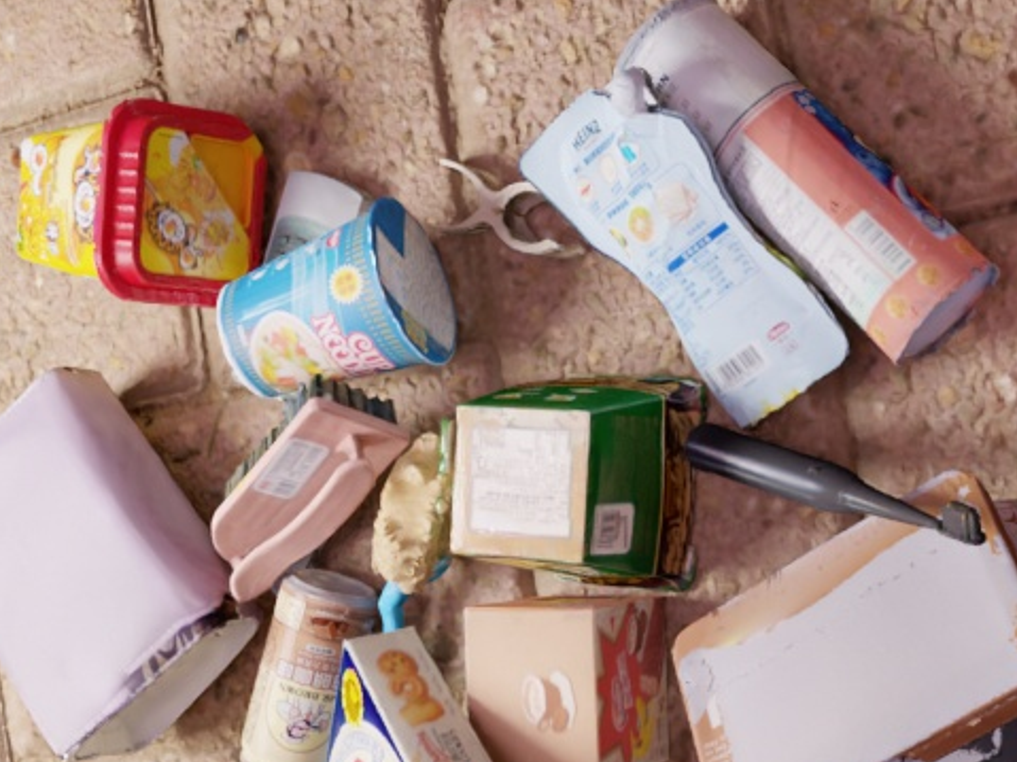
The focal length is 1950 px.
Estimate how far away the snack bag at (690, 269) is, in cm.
100.1
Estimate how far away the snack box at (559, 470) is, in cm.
103.1
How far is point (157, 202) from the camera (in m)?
1.101
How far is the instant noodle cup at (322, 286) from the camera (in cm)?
109.3
